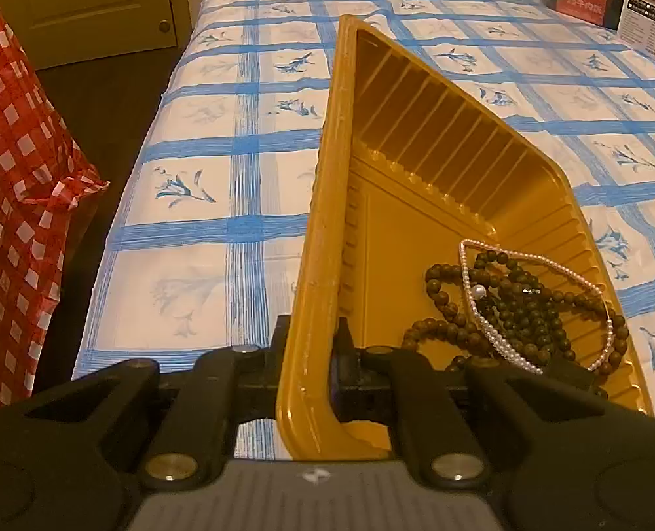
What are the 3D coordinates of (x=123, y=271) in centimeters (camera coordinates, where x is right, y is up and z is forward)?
(-14.4, -0.6, 32.5)

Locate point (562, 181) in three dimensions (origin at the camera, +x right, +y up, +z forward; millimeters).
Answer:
(176, 59, 331)

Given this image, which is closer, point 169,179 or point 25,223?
point 169,179

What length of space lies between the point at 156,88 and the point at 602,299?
1622 millimetres

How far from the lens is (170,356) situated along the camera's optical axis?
11.03 inches

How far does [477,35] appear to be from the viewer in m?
0.645

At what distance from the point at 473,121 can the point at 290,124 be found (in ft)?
0.666

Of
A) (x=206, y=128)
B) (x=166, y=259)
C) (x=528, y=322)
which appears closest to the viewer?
(x=528, y=322)

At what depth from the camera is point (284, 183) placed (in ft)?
1.293

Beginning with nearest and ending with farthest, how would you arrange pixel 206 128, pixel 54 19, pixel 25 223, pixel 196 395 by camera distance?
1. pixel 196 395
2. pixel 206 128
3. pixel 25 223
4. pixel 54 19

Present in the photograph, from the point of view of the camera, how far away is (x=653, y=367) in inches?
10.48

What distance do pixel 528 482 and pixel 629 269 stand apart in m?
0.337

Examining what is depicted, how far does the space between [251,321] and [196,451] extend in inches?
9.27

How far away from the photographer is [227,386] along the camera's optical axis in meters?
0.085

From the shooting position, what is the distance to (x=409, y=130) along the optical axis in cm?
31.0

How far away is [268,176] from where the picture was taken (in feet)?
1.311

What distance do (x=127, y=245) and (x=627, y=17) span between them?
0.833 meters

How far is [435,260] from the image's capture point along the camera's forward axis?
290 mm

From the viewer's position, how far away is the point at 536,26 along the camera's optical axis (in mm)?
692

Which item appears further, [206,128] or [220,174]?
[206,128]

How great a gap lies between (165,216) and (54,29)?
6.146 feet

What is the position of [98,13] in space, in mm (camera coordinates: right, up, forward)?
(-933, 1000, 1625)
